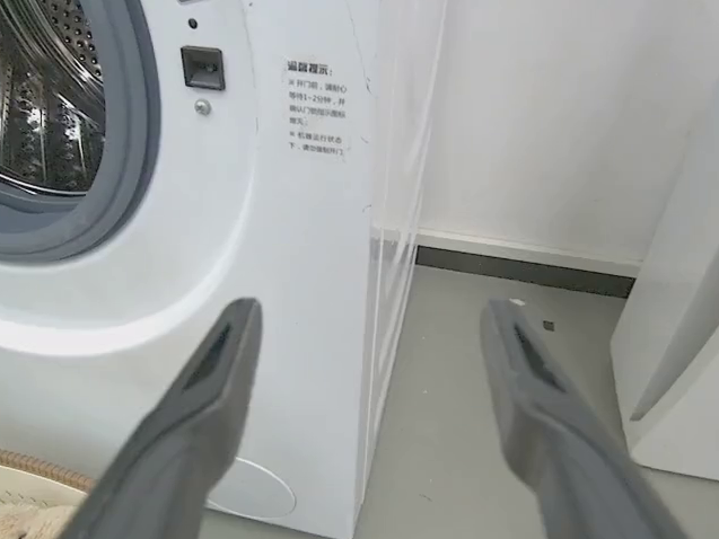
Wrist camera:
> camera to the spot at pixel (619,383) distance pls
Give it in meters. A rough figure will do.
The z-distance from the camera to the spot at pixel (619,383) is 0.71 m.
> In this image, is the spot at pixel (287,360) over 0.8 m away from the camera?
no
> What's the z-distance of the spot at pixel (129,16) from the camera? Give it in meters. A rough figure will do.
The range from the camera to the spot at pixel (129,16) is 0.29 m.
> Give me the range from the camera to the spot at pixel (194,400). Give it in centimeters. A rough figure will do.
Seen from the camera, the spot at pixel (194,400) lies at a depth of 8 cm.
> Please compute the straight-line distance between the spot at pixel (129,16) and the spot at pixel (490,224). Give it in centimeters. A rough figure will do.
The direct distance between the spot at pixel (129,16) and the spot at pixel (490,224) works out to 68 cm.
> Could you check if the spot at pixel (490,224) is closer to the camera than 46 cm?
no
